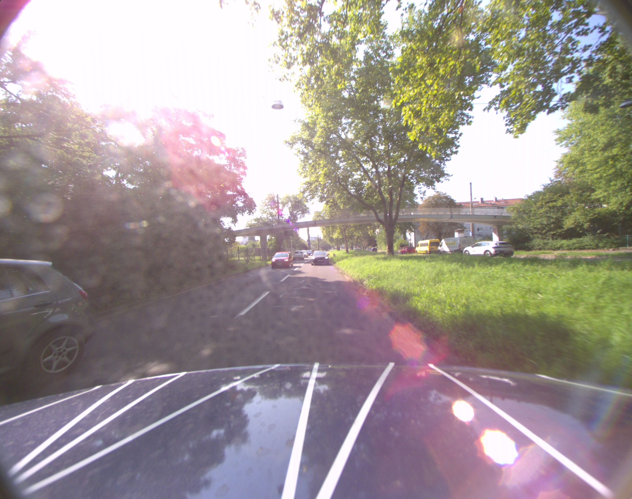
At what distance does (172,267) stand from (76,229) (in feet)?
13.5

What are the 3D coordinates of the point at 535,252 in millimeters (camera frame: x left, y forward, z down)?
(-21467, 21822, 42)

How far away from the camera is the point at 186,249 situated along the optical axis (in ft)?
33.8

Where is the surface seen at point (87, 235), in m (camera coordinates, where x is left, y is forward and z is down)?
(5.86, 5.65, -0.42)

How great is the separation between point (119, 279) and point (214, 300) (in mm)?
2743

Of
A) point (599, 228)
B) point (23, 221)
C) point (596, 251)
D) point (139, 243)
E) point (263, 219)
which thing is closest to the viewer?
point (23, 221)

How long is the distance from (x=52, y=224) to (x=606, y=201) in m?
37.1

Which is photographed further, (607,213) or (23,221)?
(607,213)

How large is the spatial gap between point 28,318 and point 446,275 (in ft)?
29.6

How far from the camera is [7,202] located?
14.4 ft

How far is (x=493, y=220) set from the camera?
3205cm

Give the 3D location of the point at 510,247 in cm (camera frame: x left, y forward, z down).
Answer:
(-1552, 1778, -33)

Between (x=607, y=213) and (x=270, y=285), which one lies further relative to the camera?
(x=607, y=213)

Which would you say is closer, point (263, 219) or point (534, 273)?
point (534, 273)

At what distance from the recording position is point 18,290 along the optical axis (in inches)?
102

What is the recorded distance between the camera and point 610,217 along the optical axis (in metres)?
22.2

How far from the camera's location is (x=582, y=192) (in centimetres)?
2406

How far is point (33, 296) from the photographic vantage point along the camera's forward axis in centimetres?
277

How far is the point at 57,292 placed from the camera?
290cm

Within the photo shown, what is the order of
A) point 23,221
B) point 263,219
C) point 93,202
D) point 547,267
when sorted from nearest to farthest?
1. point 23,221
2. point 93,202
3. point 547,267
4. point 263,219

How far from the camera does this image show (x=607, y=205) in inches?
836

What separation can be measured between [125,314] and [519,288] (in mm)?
10099

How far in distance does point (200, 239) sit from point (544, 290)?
12.8 metres
